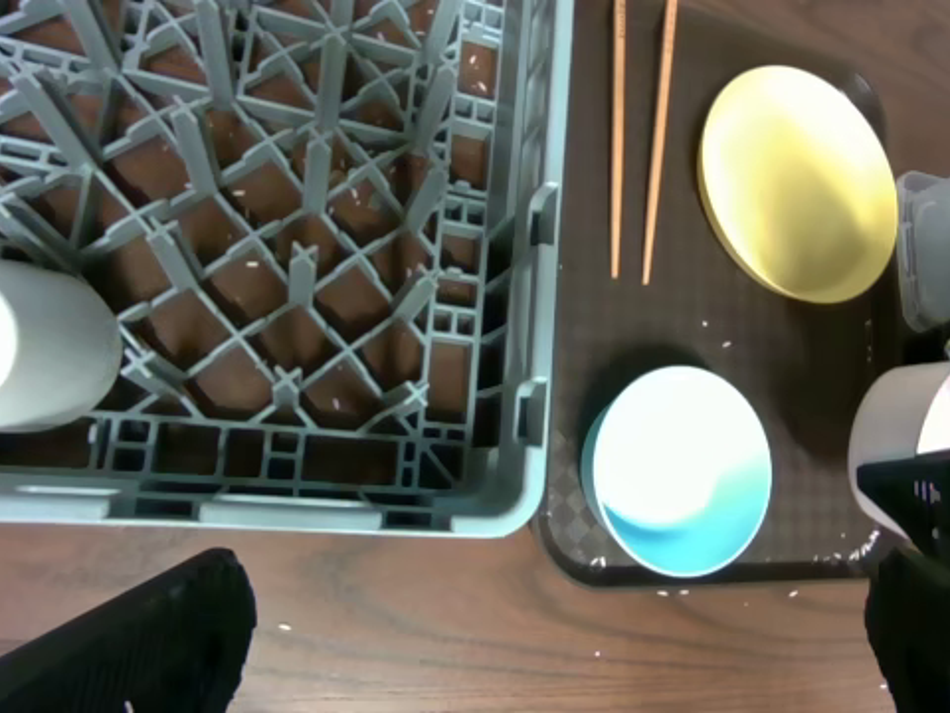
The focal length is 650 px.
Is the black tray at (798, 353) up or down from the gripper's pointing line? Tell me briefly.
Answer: Go down.
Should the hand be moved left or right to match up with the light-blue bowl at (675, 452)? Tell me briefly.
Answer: The light-blue bowl at (675, 452)? right.
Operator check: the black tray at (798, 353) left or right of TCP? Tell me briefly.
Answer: For the black tray at (798, 353), it's right.
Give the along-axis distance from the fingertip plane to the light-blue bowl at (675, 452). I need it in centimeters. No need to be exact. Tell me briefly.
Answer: The light-blue bowl at (675, 452) is 27 cm ahead.
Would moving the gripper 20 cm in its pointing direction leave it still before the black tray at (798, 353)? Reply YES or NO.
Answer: YES.
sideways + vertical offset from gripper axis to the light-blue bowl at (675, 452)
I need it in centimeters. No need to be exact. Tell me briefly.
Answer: Move 8 cm right and 16 cm down.
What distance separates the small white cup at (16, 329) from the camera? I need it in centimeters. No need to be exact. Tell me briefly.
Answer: 22 cm or so.
